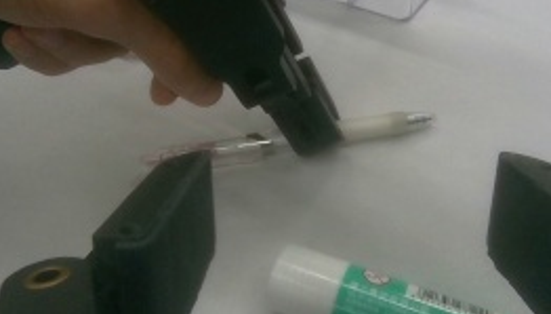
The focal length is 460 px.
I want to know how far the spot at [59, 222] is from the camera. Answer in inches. 8.8 in.
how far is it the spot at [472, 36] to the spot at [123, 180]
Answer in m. 0.220 m.
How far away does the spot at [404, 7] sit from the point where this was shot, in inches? 11.1 in.
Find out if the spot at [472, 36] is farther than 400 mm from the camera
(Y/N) N.
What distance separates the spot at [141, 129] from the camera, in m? 0.257 m.
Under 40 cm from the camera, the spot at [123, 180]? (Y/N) Y.
